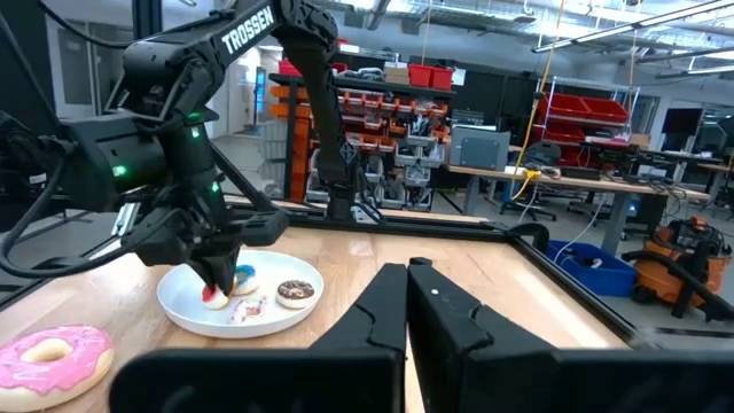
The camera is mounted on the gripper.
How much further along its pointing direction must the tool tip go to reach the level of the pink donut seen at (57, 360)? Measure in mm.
Estimated 139 millimetres.
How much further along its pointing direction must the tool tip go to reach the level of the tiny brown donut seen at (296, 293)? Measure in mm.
Estimated 297 millimetres.
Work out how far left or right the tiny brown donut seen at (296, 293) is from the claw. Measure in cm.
About 10.1 centimetres left.
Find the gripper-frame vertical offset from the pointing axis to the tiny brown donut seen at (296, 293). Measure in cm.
Shift 20.3 centimetres down.
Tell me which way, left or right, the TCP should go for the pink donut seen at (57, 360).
Left, no doubt.
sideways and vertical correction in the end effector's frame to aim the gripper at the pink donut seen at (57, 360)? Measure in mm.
The gripper should go 262 millimetres left and 164 millimetres down.
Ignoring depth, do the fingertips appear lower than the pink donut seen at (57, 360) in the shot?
No.
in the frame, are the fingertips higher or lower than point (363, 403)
The fingertips are higher in the frame.
